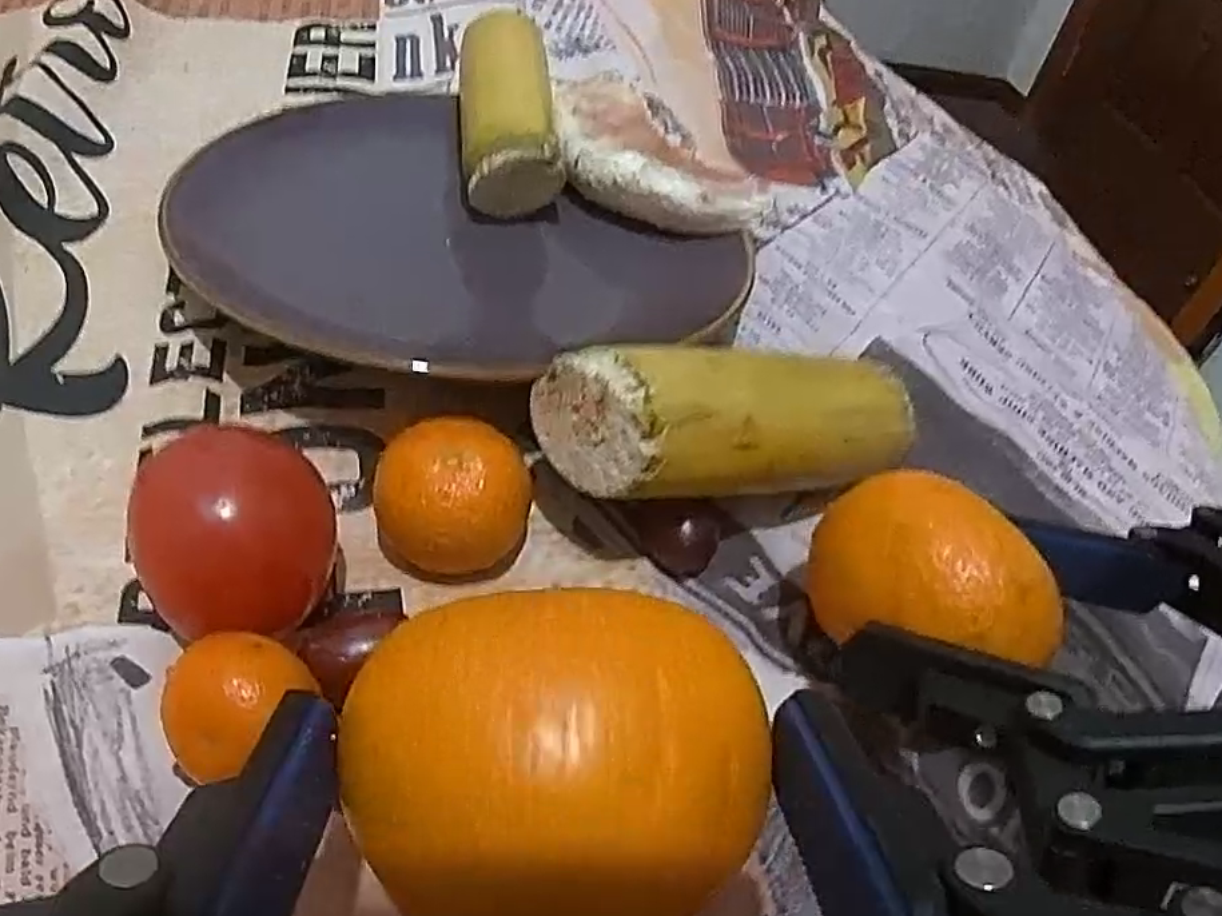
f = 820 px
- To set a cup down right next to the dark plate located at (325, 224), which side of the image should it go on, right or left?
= left
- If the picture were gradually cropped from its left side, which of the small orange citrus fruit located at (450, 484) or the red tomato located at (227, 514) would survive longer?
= the small orange citrus fruit
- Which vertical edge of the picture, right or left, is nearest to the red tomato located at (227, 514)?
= left
